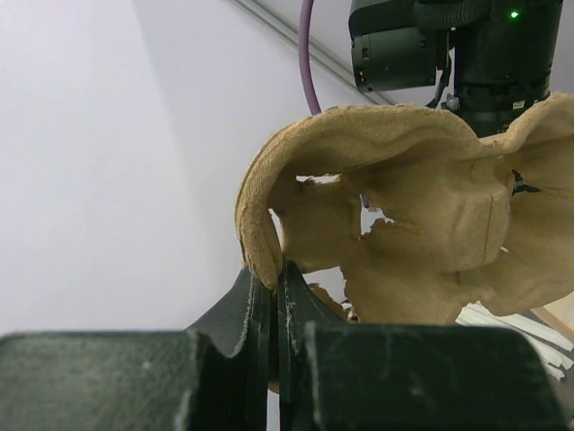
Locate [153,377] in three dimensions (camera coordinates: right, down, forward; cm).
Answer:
(-1.1, 1.3, 3.1)

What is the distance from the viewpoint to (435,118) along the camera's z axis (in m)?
0.12

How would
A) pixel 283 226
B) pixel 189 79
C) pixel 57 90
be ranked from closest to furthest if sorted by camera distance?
1. pixel 283 226
2. pixel 57 90
3. pixel 189 79

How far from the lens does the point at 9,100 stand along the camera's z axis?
590 millimetres

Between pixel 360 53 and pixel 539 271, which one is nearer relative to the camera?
pixel 539 271

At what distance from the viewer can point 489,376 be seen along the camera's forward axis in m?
0.03

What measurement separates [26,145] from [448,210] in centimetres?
66.8

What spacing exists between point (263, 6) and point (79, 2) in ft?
1.13

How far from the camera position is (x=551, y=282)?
16.6 centimetres

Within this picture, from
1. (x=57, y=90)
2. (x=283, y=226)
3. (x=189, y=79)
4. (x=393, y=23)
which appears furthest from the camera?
(x=189, y=79)

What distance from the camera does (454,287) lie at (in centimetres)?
15.6

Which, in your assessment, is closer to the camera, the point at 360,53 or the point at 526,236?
the point at 526,236

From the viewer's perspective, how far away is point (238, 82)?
774 millimetres

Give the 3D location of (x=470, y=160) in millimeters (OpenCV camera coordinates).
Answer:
(68, -20, 142)

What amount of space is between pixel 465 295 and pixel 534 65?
0.16 m

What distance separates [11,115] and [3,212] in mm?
154

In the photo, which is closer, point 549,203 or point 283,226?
point 283,226

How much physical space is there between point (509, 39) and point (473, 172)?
0.12m

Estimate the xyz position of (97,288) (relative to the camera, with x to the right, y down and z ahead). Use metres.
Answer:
(-0.319, 0.123, 0.632)

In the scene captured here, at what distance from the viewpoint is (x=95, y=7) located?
65.6cm

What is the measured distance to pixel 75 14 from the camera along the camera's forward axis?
64.1cm

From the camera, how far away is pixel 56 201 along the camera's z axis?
2.009ft

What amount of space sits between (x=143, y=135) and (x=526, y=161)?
2.114 feet
